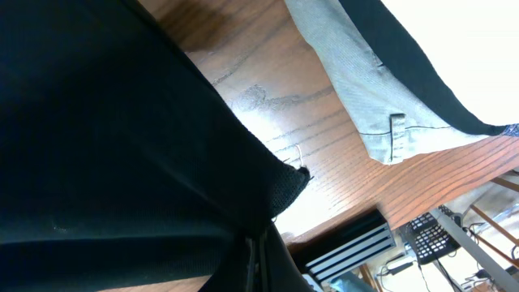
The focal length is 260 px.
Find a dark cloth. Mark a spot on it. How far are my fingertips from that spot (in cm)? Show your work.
Where the fingertips would meet: pixel (256, 241), depth ≈ 9.5 cm
Dark cloth: pixel (397, 49), depth ≈ 15.5 cm
Ahead = object depth − fingertip depth = 15.5 − 9.5 = 6.0 cm
Right of the fingertips ≈ 8.4 cm
Down from the fingertips ≈ -9.1 cm
Straight-line distance = √(ahead² + right² + down²) = √(6.0² + 8.4² + (-9.1)²) = 13.8 cm
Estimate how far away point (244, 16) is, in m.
0.160
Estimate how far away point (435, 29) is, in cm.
14.4
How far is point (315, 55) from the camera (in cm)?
18.3
